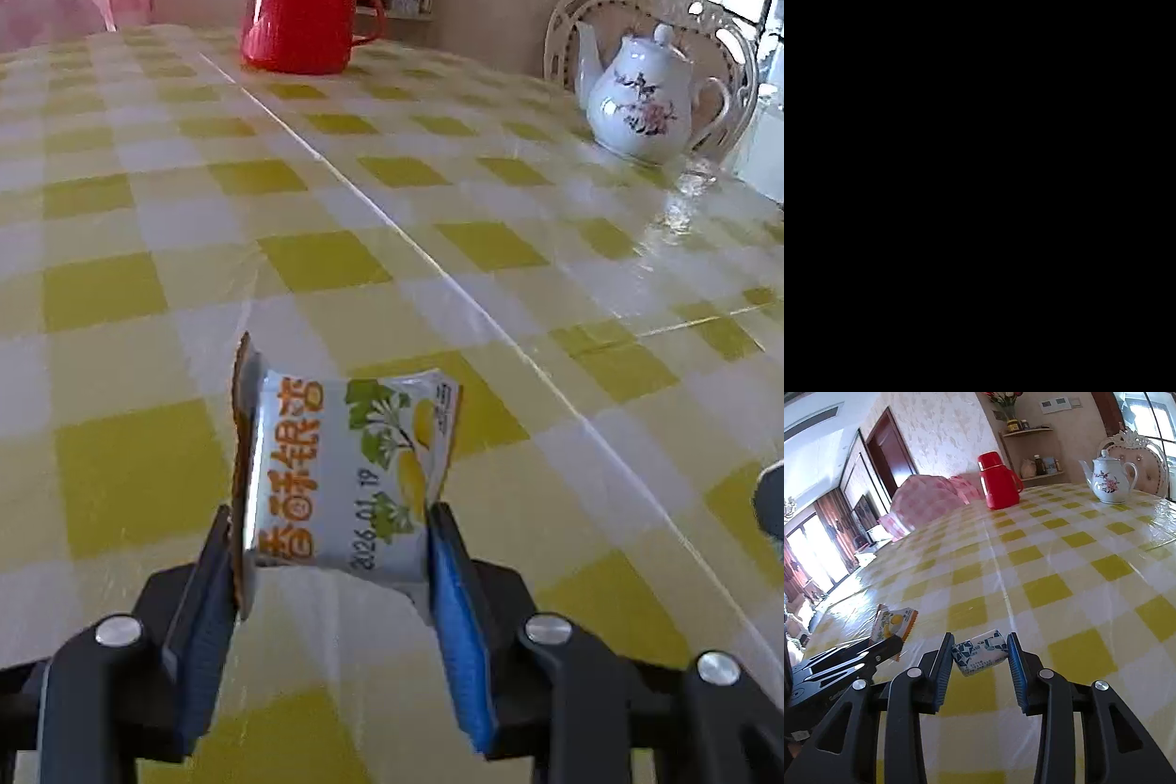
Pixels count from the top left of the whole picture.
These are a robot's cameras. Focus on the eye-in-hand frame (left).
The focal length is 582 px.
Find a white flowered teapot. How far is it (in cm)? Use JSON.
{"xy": [643, 103], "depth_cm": 51.8}
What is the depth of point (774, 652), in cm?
15.0
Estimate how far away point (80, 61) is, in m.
0.622
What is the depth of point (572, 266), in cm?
34.1
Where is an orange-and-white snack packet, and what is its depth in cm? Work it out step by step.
Position in the image: (339, 470)
Opposite edges: (238, 480), (443, 488)
Apparent span = sqrt((443 - 238)^2 + (488 - 480)^2) = 205 px
Real span: about 4.1 cm
Distance = focal length * real span / apparent span = 582 * 4.1 / 205 = 11.6 cm
